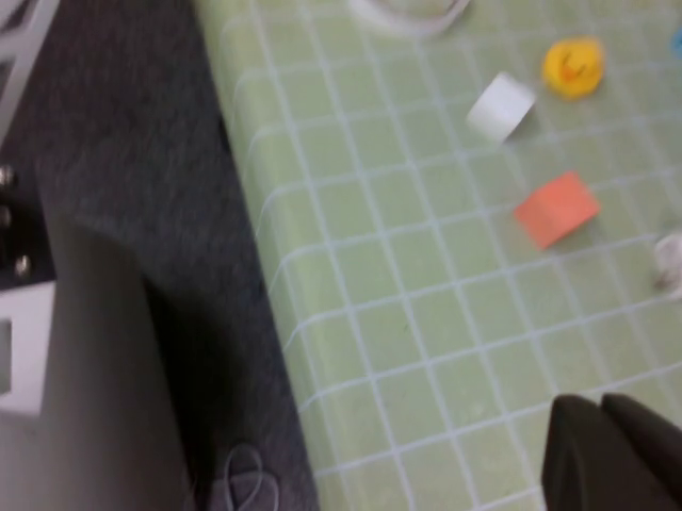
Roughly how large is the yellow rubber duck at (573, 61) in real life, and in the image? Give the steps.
Real span ≈ 4.6 cm
Opposite edges: (573, 38), (573, 98)
Span in pixels = 98 - 38 = 60 px
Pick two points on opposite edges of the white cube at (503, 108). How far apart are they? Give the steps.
Real span ≈ 3.4 cm
Opposite edges: (483, 94), (520, 121)
Span in pixels = √((520 - 483)² + (121 - 94)²) = 46 px
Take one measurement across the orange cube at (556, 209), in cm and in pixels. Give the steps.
Real span ≈ 3.7 cm
Opposite edges: (541, 187), (571, 231)
Span in pixels = √((571 - 541)² + (231 - 187)²) = 53 px
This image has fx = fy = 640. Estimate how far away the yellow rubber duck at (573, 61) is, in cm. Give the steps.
Depth = focal length · real span / span in pixels = 640 · 4.6 / 60 = 49.1 cm
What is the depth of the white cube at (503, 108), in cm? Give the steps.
Depth = focal length · real span / span in pixels = 640 · 3.4 / 46 = 47.3 cm
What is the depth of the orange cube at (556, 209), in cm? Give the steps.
Depth = focal length · real span / span in pixels = 640 · 3.7 / 53 = 44.7 cm
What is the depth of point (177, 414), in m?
1.03
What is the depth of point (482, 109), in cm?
48.0
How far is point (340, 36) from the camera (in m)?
0.51
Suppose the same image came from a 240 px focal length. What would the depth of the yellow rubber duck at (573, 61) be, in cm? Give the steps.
Depth = focal length · real span / span in pixels = 240 · 4.6 / 60 = 18.4 cm
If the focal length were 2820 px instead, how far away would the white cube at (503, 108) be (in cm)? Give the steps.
Depth = focal length · real span / span in pixels = 2820 · 3.4 / 46 = 208.4 cm
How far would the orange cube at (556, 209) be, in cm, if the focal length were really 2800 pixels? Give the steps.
Depth = focal length · real span / span in pixels = 2800 · 3.7 / 53 = 195.5 cm
